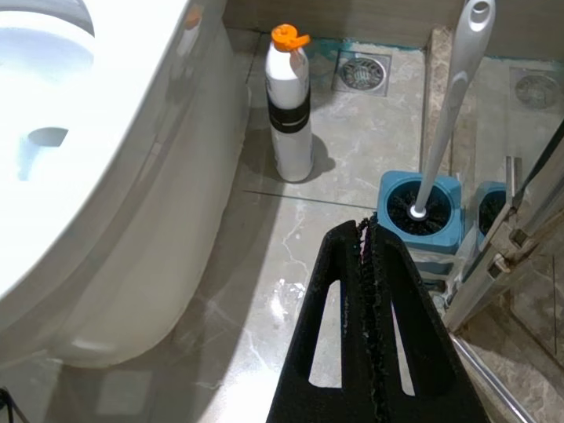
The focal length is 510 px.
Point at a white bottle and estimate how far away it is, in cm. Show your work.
Pixel: (289, 100)
Endpoints: (267, 103), (309, 102)
Size in pixels = √((309 - 267)² + (103 - 102)²) = 42 px
Actual size ≈ 5.5 cm
Distance = focal length · actual size / size in pixels = 510 · 5.5 / 42 = 66.8 cm
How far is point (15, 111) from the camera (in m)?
0.586
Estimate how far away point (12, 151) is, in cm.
59.9
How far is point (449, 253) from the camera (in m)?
0.582
